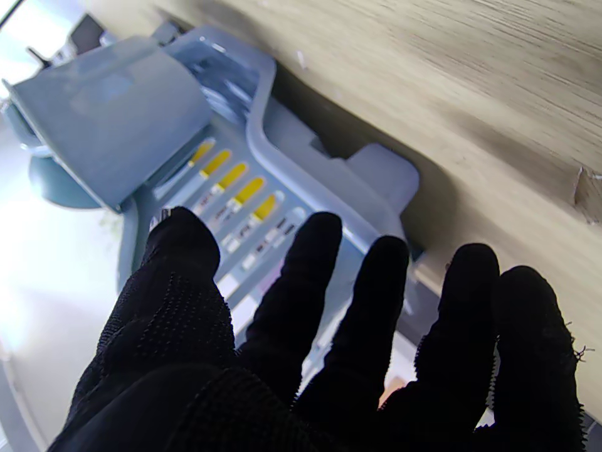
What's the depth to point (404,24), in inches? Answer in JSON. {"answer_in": 5.2}
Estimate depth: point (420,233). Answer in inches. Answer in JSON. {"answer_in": 13.7}
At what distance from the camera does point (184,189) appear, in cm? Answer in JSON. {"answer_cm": 25.8}
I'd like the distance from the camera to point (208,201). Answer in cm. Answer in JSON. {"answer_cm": 24.7}
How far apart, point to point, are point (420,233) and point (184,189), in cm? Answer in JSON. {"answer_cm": 23.1}
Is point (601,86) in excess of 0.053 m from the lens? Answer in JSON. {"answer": true}
